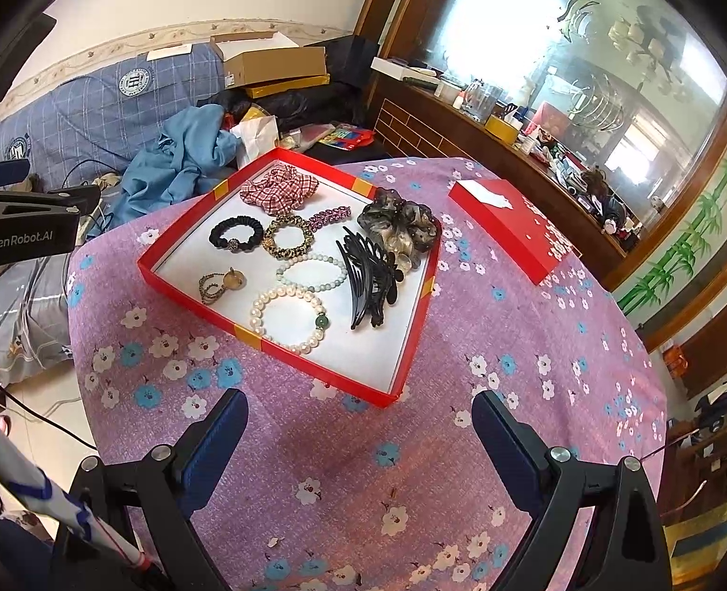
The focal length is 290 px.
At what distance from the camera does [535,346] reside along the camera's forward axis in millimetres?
339

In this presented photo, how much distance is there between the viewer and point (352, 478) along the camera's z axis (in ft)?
0.620

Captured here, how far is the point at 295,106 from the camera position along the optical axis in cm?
85.5

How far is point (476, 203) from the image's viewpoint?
471 mm

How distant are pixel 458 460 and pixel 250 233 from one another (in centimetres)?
30.8

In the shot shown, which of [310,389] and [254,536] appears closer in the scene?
[254,536]

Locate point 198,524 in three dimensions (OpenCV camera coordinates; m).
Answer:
(-0.116, 0.157, 0.130)

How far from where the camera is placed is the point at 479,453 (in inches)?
9.02

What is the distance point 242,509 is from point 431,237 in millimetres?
328

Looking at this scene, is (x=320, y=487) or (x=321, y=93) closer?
(x=320, y=487)

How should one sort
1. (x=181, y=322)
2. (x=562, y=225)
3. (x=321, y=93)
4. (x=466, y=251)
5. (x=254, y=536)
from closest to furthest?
(x=254, y=536) → (x=181, y=322) → (x=466, y=251) → (x=562, y=225) → (x=321, y=93)

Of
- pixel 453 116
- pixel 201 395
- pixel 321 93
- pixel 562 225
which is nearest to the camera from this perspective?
pixel 201 395

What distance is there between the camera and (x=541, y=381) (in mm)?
306

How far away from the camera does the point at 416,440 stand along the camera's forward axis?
22.2cm

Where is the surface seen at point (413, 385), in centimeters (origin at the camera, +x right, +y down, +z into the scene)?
(4.6, 8.3, 25.5)

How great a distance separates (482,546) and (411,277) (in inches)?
11.69

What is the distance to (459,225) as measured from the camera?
17.76 inches

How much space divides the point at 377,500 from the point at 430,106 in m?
1.112

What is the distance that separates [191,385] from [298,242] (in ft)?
0.597

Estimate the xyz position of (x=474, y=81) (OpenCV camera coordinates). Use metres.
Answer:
(0.349, -0.682, 0.686)

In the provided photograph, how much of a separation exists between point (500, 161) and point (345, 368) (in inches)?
32.77

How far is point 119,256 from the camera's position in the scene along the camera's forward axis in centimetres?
22.8
